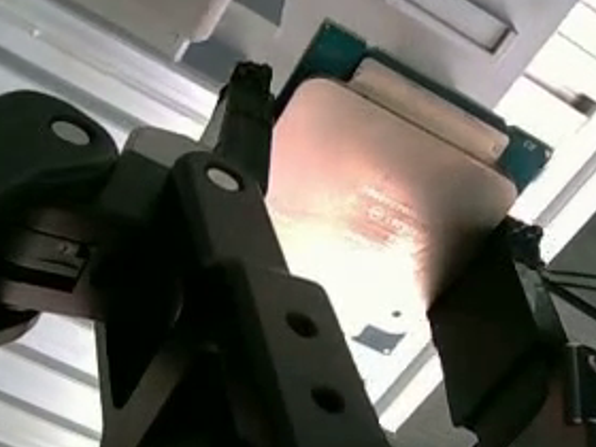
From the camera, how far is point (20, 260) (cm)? That's 10.2 cm.
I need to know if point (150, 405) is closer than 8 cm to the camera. Nope
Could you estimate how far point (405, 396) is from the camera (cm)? Maybe 48.7 cm.
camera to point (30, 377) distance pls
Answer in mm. Around 489 mm.
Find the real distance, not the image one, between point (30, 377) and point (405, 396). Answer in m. It comes to 0.217 m.
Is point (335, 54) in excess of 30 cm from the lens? Nope
